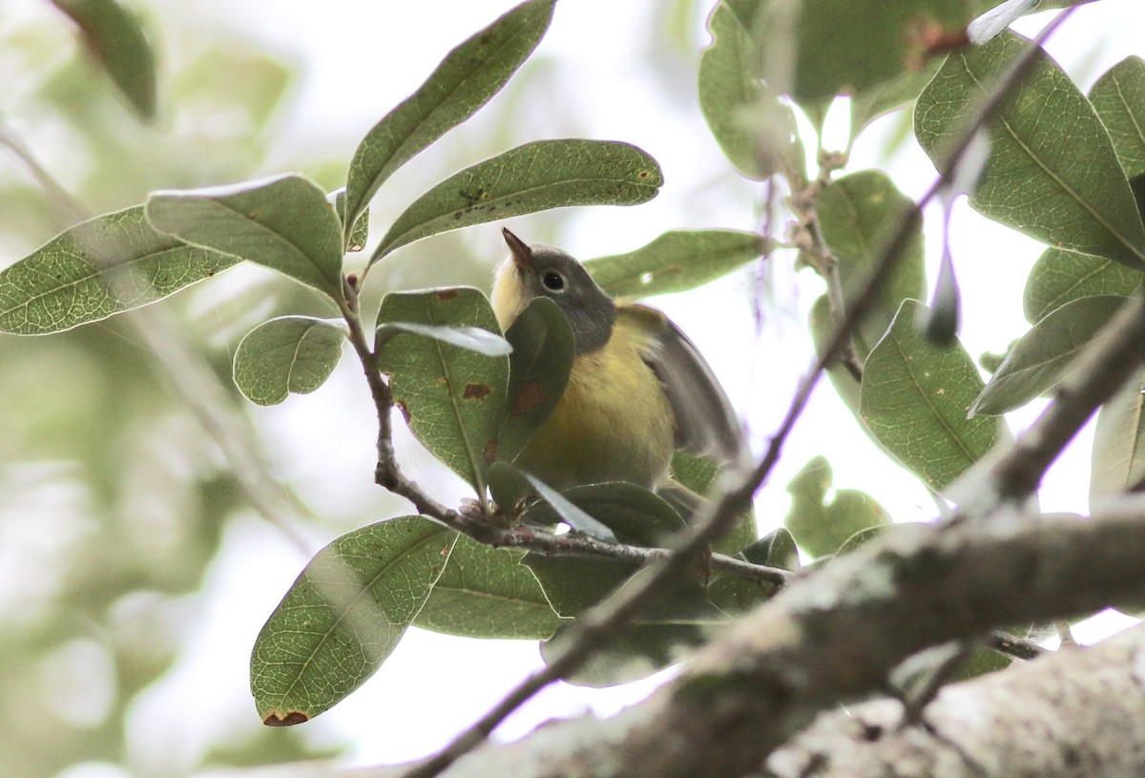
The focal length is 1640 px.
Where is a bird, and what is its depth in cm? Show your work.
Position in the image: (614, 382)
Opposite edges: (502, 230), (674, 482)
Apparent size = sqrt((674 - 502)**2 + (482 - 230)**2) = 305 px
Actual size ~ 8.4 cm
Depth = focal length * actual size / apparent size = 1640 * 8.4 / 305 = 45.2 cm
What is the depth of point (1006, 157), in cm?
33.9
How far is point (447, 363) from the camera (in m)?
0.327
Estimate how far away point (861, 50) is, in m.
0.281
